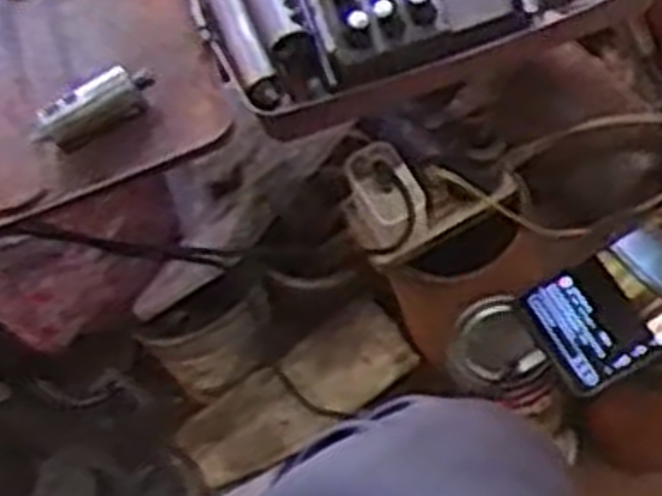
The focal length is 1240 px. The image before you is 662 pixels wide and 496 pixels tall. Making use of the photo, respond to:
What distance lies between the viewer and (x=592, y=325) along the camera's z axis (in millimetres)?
680

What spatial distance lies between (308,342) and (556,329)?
246 mm

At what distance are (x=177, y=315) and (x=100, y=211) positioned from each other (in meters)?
0.087

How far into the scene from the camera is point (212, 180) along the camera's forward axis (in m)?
0.893

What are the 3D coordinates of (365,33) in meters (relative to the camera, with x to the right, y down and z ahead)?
(0.017, -0.096, 0.566)

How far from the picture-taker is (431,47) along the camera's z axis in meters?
0.571

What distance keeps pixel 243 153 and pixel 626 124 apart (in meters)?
0.260

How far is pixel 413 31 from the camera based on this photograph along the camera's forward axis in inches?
22.46

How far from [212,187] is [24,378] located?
0.196 metres

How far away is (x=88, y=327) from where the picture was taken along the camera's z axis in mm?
895

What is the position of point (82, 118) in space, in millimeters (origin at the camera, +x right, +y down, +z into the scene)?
(-110, -59, 608)

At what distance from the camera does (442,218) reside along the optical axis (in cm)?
76.3

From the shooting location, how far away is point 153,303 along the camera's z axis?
88.7 cm

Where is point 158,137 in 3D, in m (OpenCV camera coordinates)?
(-0.077, -0.051, 0.610)

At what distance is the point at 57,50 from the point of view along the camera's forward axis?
0.666m

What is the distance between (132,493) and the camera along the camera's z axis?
648 mm
